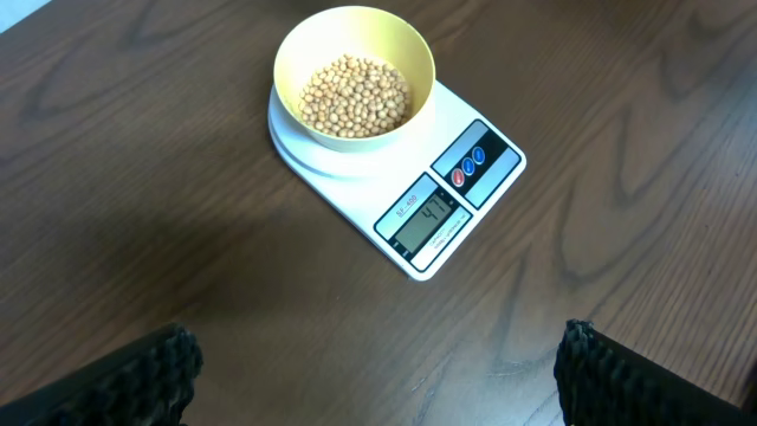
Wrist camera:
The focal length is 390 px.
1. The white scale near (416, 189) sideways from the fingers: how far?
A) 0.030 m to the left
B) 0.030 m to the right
B) 0.030 m to the right
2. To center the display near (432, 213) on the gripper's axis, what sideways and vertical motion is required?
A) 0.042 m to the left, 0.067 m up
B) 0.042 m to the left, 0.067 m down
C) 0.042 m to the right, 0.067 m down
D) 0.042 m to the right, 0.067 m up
C) 0.042 m to the right, 0.067 m down
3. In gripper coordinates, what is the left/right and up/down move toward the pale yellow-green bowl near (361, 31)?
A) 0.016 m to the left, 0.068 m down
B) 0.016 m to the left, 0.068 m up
B) 0.016 m to the left, 0.068 m up
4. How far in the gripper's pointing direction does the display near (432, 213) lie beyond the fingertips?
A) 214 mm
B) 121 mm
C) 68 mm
A) 214 mm
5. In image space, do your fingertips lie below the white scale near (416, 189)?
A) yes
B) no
A) yes
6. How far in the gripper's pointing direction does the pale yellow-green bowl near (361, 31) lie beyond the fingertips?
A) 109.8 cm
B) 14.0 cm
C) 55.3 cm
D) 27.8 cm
D) 27.8 cm
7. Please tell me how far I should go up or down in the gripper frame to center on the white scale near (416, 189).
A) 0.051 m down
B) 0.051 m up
A) 0.051 m down
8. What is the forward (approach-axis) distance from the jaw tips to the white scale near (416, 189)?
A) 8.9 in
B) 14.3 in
A) 8.9 in
